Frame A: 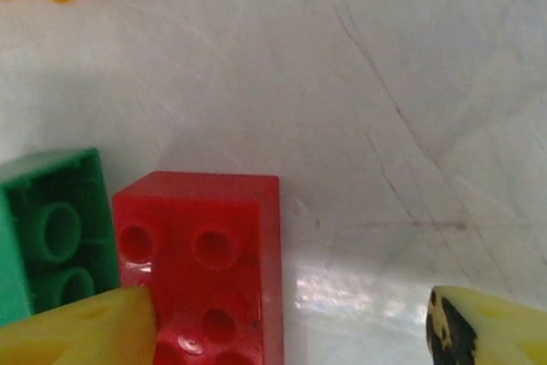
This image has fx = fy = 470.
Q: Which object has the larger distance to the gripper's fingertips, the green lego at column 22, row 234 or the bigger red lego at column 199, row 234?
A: green lego
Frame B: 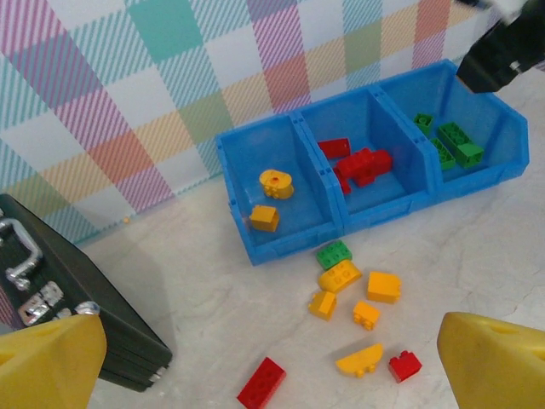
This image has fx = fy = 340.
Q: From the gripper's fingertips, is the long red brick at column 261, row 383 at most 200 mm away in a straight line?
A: nope
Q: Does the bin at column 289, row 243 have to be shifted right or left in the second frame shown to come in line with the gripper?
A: left
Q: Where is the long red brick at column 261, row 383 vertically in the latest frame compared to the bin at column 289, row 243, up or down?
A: down
